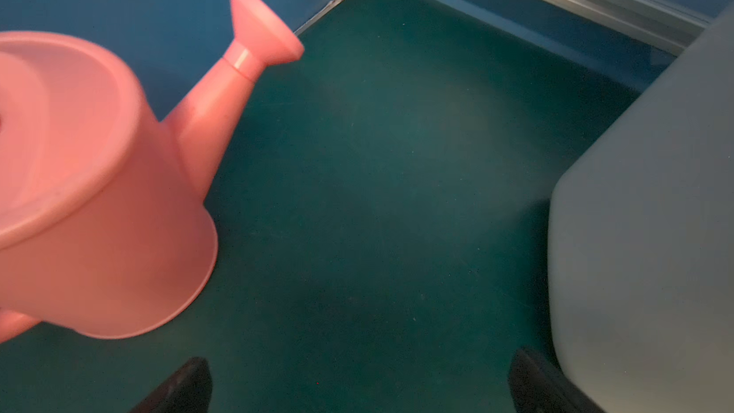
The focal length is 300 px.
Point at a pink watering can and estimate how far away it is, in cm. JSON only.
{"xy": [77, 234], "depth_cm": 9.8}
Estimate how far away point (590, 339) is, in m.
0.165
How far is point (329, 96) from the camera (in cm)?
29.2
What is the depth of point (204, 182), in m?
0.168
